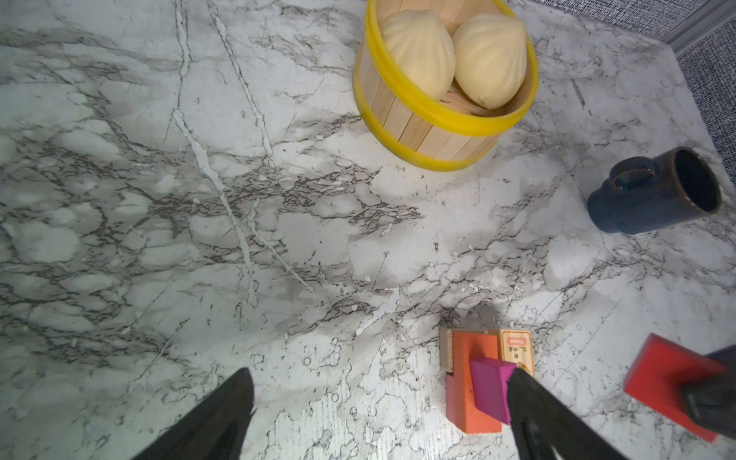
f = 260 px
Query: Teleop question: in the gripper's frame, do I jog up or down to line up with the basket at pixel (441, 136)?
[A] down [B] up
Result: B
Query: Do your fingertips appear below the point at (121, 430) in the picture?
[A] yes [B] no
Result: B
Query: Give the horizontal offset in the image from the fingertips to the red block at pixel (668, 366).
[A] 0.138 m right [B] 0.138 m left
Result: A
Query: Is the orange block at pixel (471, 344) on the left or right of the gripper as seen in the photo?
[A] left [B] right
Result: B
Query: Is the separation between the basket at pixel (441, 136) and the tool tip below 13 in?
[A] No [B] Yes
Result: B
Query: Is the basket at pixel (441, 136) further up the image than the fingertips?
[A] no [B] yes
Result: B
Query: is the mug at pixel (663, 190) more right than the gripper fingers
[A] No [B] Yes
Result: B
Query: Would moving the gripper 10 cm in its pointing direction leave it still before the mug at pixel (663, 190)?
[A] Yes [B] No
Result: A
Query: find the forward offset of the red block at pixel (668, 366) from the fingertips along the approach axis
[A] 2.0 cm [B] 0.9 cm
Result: A
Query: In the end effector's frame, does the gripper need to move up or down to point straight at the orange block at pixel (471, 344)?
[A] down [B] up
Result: A
